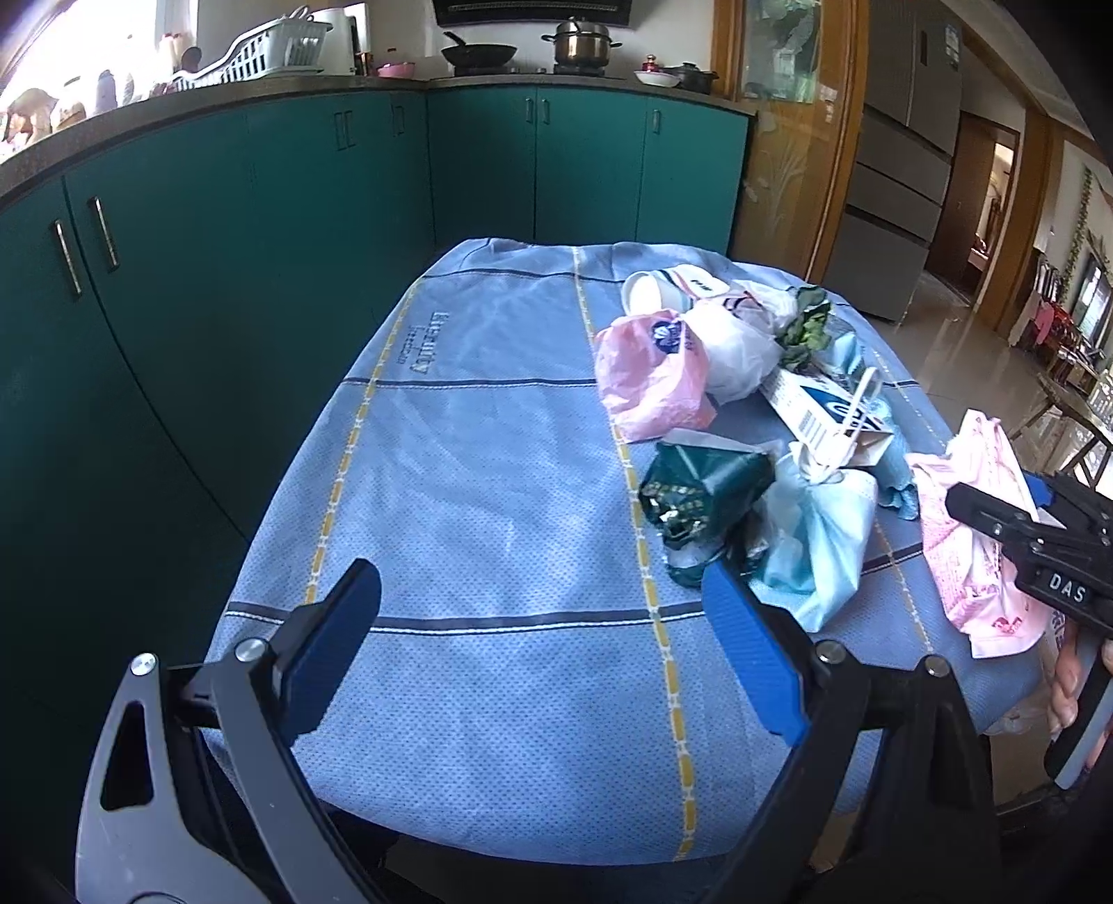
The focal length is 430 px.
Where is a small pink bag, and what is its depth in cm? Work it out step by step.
Pixel: (651, 362)
Endpoints: (597, 384), (708, 365)
Size in pixels = sqrt((708 - 597)^2 + (384 - 365)^2) = 113 px
Actual size: about 6.3 cm
Depth = focal length * actual size / size in pixels = 430 * 6.3 / 113 = 24.0 cm
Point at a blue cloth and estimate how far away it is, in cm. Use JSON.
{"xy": [535, 698], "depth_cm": 14.7}
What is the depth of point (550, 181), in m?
1.455
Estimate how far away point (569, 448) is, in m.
0.241
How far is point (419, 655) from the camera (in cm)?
15.7
